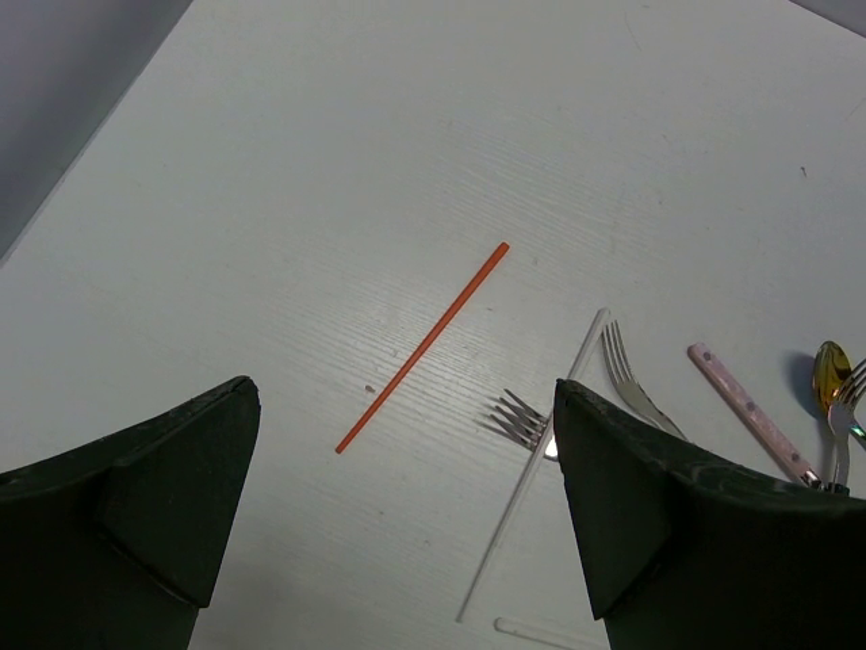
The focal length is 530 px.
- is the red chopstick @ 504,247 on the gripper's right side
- yes
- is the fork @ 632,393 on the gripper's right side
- yes
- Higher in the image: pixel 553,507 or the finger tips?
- In the image, the finger tips appear higher than pixel 553,507.
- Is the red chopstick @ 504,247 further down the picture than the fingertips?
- No.
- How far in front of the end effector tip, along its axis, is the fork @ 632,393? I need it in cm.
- Something like 12.4 centimetres.
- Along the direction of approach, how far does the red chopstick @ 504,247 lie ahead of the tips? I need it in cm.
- 21.1 centimetres more.
